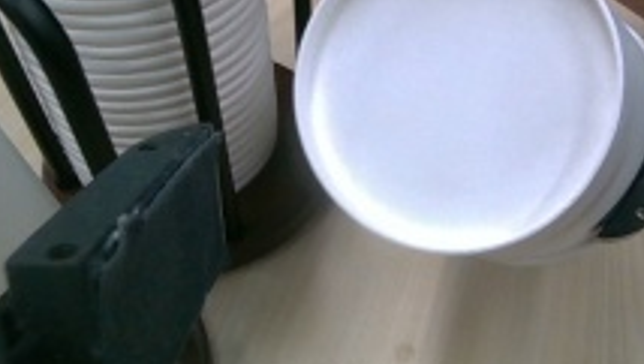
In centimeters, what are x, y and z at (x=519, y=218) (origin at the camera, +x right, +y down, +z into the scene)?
(3.1, 0.6, 9.9)

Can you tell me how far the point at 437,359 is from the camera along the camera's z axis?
0.211 metres

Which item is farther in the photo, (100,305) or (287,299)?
(287,299)

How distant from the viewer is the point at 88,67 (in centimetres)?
18.1

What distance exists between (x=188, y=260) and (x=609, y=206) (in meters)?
0.083

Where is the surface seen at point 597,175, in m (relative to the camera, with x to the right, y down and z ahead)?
(0.042, -0.001, 0.097)

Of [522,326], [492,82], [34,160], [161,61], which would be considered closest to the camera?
[492,82]

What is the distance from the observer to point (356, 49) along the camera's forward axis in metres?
0.112

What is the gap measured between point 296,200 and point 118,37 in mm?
89

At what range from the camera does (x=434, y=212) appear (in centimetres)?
10.6

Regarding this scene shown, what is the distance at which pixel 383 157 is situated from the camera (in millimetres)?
110

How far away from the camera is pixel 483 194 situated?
0.102 meters

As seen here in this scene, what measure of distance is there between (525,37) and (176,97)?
0.121 meters

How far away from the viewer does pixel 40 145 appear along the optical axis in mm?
222

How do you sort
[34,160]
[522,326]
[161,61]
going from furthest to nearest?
[34,160]
[522,326]
[161,61]

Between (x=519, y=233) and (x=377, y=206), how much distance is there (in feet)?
0.080

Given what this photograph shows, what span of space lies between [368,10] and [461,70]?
2.0 centimetres

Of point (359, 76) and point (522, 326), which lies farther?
point (522, 326)

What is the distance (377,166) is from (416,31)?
0.93 inches

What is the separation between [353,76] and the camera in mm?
112

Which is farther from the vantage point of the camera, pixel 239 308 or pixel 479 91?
pixel 239 308

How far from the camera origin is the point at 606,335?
0.696 ft

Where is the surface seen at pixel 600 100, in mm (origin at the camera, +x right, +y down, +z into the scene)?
(42, -12, 93)
